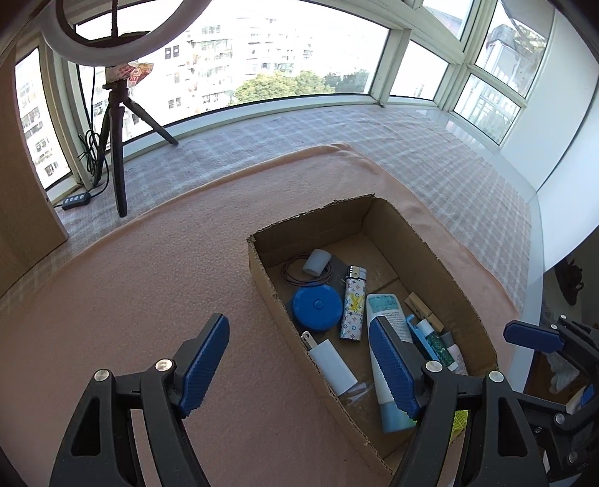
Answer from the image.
**I need to know: is the white charger @ (332, 363) over 0.12m from the camera?**
yes

**is the camera less than 0.6m away from the patterned lighter @ (353, 303)**
yes

**The blue round tape measure @ (316, 305) is how far from the camera? Measure in meters.**
Around 0.232m.

